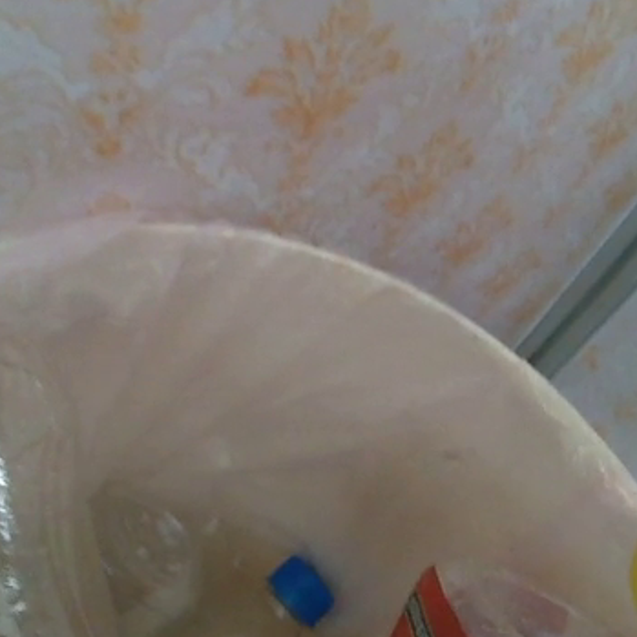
[request] L/R offset to the bin near <240, 294> from the tips in cm? Return JSON. Count right as positive.
[reply] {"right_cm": -1.3}
[request] Report the distance the bin near <240, 294> lies ahead of the fingertips along the gripper's heading. Report lengths in cm. Return JSON.
[reply] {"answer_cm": 15.0}
